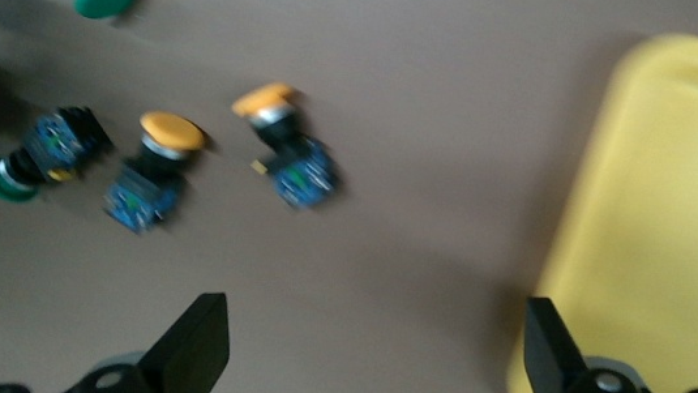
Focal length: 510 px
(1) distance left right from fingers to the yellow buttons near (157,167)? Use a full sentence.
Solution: The left/right displacement of the yellow buttons near (157,167) relative to the tool tip is 16.0 centimetres left.
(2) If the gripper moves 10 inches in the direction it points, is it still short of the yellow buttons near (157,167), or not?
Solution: No
